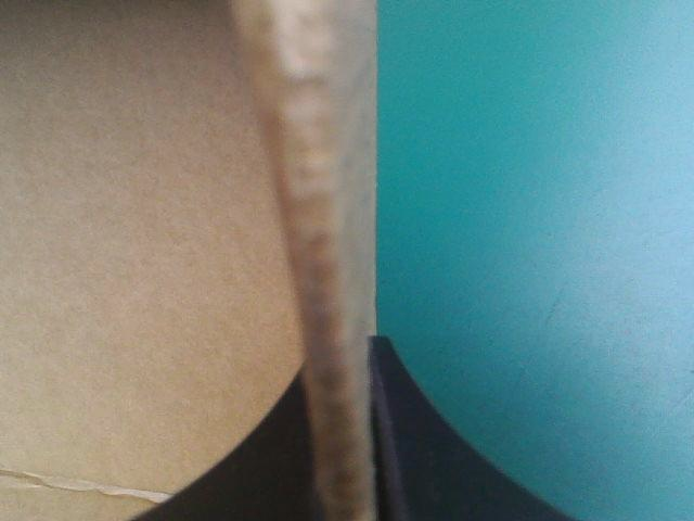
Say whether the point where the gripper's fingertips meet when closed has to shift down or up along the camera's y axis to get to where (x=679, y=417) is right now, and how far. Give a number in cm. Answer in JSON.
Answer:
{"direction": "down", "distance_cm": 6.6}

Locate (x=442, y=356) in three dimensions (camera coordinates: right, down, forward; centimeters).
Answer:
(6.5, 8.2, 36.2)

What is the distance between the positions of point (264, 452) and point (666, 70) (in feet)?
1.25

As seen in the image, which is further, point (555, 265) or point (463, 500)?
point (555, 265)

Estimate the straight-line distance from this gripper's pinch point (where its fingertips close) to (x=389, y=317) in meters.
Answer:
0.27

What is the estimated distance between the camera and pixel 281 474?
0.225 feet

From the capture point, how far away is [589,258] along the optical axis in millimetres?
338

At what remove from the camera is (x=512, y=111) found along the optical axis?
0.40 meters

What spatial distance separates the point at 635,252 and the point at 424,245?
0.14 m

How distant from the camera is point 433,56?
447 mm

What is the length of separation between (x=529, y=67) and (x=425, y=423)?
37.5cm

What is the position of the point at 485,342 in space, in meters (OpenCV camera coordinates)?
(0.091, 0.070, 0.352)

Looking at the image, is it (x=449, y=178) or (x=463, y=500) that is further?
(x=449, y=178)

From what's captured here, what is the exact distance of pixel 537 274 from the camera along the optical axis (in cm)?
35.0

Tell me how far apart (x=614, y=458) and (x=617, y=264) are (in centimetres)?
11.1

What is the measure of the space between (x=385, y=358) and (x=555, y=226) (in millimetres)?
280

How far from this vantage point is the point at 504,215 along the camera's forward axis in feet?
1.23

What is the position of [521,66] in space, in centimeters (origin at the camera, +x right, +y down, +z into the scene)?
(13.2, -12.7, 40.6)

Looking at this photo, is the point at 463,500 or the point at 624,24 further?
the point at 624,24

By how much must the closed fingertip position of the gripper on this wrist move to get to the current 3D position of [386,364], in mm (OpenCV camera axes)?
(7, -7, -17)

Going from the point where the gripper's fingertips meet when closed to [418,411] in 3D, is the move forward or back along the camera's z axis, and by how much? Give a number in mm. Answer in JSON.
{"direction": "back", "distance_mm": 35}

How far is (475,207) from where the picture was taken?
385 mm

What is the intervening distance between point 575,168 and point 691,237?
0.08 m

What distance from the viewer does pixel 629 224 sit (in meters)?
0.33

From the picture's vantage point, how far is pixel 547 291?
1.128 ft
